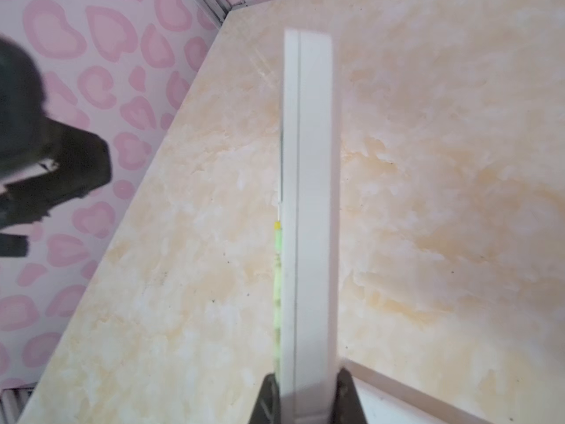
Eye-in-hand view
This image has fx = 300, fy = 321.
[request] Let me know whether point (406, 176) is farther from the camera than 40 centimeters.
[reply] no
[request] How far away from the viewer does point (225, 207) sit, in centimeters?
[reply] 36.5
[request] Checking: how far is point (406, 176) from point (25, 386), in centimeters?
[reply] 67.6
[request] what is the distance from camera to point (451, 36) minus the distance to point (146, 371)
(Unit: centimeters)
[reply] -6.4
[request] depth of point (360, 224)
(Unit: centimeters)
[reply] 25.5
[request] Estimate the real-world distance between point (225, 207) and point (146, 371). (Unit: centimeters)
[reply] 19.3
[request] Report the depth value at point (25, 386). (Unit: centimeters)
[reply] 52.0
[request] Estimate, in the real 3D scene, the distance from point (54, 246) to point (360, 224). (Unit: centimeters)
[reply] 51.3
